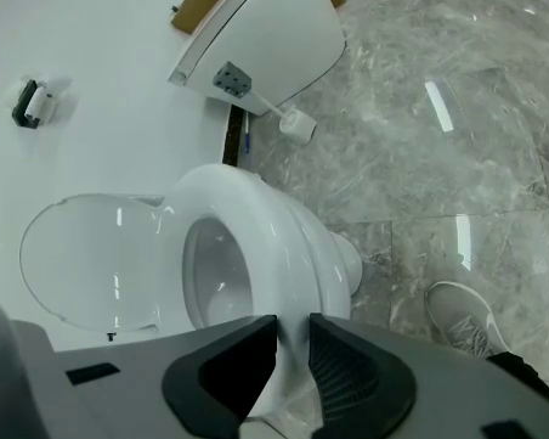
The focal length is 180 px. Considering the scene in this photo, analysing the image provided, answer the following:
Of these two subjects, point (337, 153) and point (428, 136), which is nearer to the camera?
point (428, 136)

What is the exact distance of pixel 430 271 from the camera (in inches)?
12.54

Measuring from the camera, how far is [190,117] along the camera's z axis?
0.860 m

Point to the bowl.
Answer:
(330, 264)

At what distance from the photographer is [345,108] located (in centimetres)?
54.3

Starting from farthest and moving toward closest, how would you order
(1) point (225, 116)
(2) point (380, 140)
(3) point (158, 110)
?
1. (1) point (225, 116)
2. (3) point (158, 110)
3. (2) point (380, 140)

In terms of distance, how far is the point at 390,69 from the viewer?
42.6 cm

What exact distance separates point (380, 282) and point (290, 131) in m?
0.555

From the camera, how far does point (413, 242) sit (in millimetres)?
358

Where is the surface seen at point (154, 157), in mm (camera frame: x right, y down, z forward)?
(-542, -279, 743)

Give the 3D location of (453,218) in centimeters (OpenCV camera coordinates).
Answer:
(39.1, -0.6, 29.6)

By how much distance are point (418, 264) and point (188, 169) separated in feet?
3.191

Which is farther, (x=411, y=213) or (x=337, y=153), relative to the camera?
(x=337, y=153)

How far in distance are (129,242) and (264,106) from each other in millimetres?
813

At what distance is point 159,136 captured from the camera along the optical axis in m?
0.757

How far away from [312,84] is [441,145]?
1.900 ft

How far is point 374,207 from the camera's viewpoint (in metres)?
0.444

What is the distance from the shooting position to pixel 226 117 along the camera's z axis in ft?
3.323
